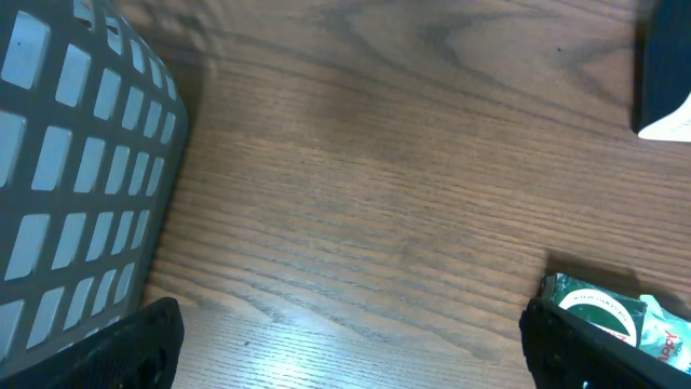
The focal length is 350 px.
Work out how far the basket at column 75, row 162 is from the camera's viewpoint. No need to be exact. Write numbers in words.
Fifteen centimetres

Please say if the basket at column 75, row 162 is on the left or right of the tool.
Left

